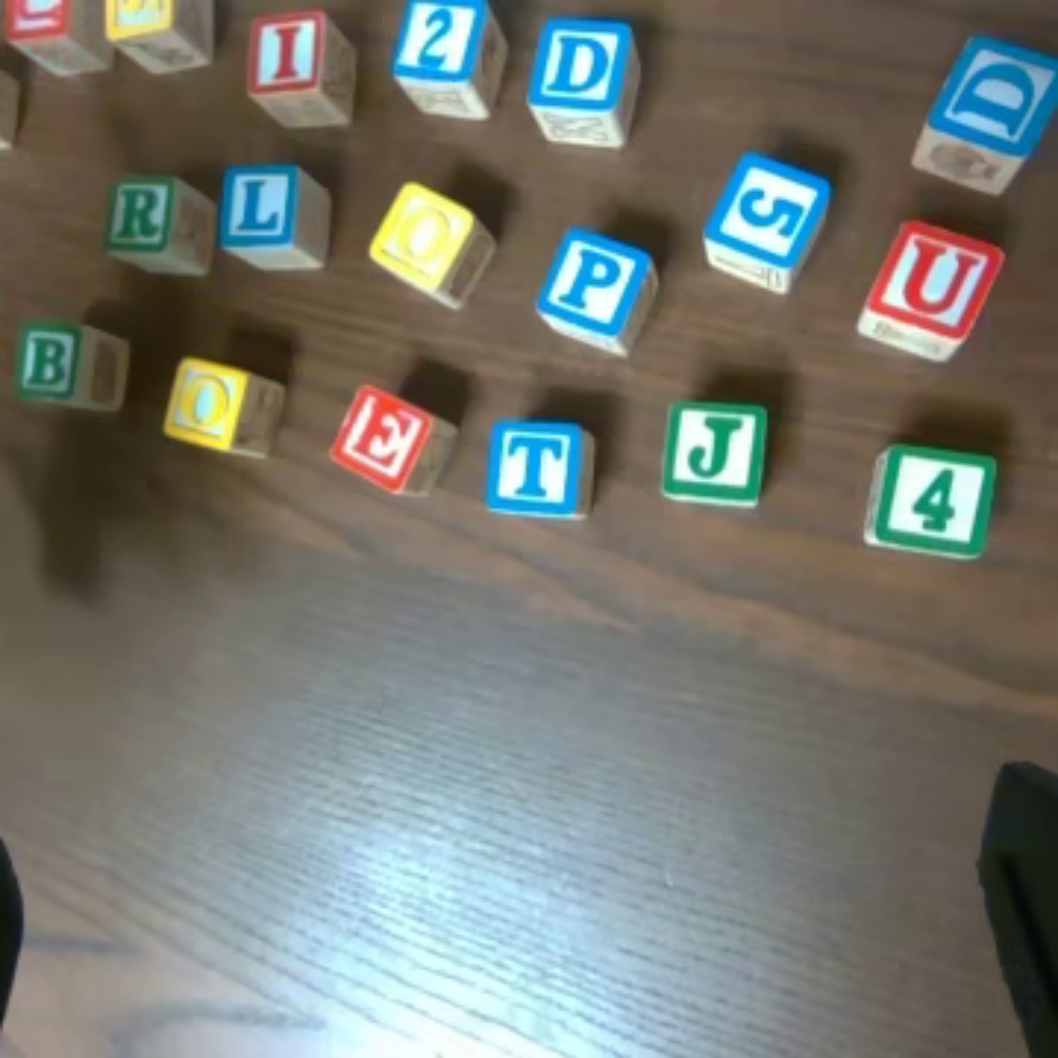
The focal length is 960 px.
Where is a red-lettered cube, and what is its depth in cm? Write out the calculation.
Position in the image: (395, 442)
Opposite edges: (344, 420), (441, 469)
Size in pixels = sqrt((441 - 344)**2 + (469 - 420)**2) = 109 px
True size ~ 3.9 cm
Distance from the camera = focal length * true size / size in pixels = 960 * 3.9 / 109 = 34.3 cm
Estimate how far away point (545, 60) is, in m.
0.318
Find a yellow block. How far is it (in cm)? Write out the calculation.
Position in the image: (427, 224)
Opposite edges: (400, 277), (444, 197)
Size in pixels = sqrt((444 - 400)**2 + (277 - 197)**2) = 91 px
True size ~ 3.1 cm
Distance from the camera = focal length * true size / size in pixels = 960 * 3.1 / 91 = 32.7 cm
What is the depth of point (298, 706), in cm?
37.1
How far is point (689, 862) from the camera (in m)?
0.326
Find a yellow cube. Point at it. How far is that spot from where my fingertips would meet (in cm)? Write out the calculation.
Where the fingertips would meet: at (464, 875), depth ~ 9.5 cm
Yellow cube: at (224, 401), depth ~ 34.9 cm
Forward = object depth - fingertip depth = 34.9 - 9.5 = 25.4 cm
Right of the fingertips ~ -8.8 cm
Down from the fingertips ~ -8.0 cm
Total distance = sqrt(forward**2 + right**2 + down**2) = sqrt(25.4**2 + (-8.8)**2 + (-8.0)**2) = 28.0 cm
